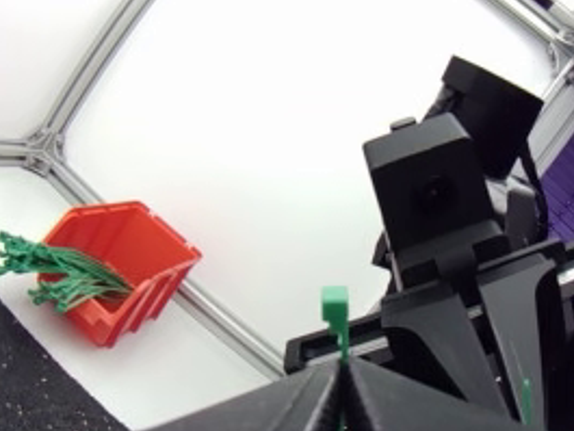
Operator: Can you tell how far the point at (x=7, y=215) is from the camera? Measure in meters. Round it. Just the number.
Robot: 0.69
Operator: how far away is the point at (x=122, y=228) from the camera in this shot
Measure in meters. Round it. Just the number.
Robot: 0.75
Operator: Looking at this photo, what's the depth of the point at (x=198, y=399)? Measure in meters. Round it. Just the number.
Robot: 0.63
